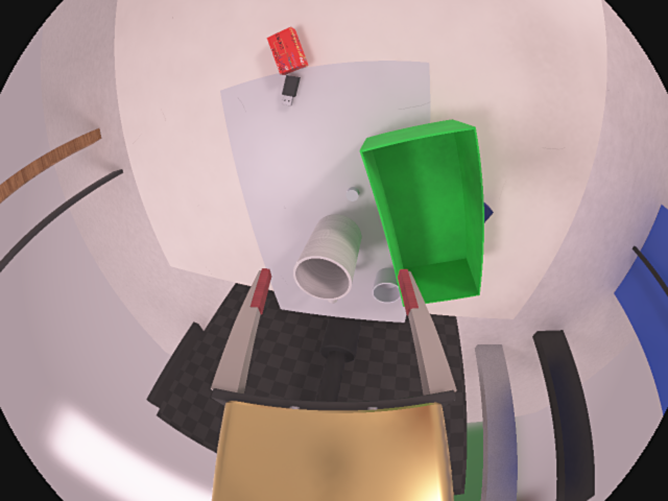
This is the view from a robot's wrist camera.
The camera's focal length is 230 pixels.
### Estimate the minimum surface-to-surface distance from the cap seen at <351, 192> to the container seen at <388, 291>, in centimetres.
12

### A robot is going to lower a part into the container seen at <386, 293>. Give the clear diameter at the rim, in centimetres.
4

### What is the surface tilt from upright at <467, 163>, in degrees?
0

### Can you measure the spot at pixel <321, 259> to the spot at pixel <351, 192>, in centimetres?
11

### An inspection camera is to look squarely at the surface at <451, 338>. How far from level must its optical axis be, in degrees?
0

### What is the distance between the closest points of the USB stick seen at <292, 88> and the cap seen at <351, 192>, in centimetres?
13

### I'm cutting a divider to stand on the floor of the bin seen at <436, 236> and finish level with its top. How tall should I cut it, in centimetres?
8

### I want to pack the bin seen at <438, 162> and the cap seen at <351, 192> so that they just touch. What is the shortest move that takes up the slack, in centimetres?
3

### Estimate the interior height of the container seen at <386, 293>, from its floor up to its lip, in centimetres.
3

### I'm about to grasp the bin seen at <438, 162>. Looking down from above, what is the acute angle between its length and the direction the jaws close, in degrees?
69

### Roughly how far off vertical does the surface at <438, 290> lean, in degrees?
0

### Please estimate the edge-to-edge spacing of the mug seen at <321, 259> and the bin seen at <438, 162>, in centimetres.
5

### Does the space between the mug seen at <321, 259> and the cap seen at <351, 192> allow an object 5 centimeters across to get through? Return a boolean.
False

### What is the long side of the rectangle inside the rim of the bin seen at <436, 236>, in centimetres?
20

